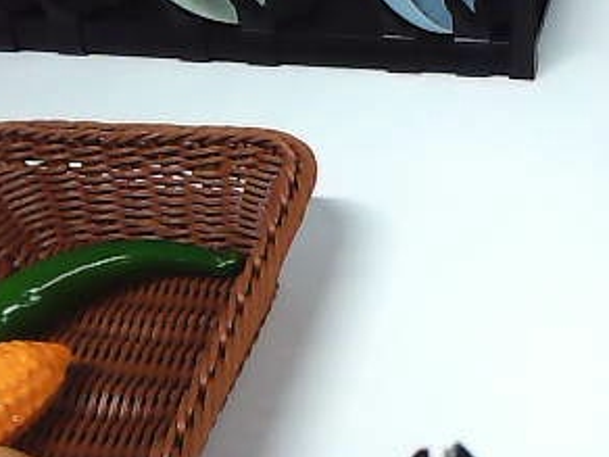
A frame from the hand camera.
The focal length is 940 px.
(1) Depth of the spot at [142, 326] from the viewer?
Solution: 452mm.
(2) In this image, is the spot at [195, 222] over 1000mm away from the camera?
Solution: Nope.
(3) Is the spot at [505, 86] or the spot at [311, 447] the nearer one?
Solution: The spot at [311, 447].
(4) Say whether the spot at [334, 326] is located less than 200mm from the camera that shot this.
Solution: Nope.
(5) Compared to the spot at [320, 422], how much farther from the lens is the spot at [84, 82]?
Solution: 251mm.
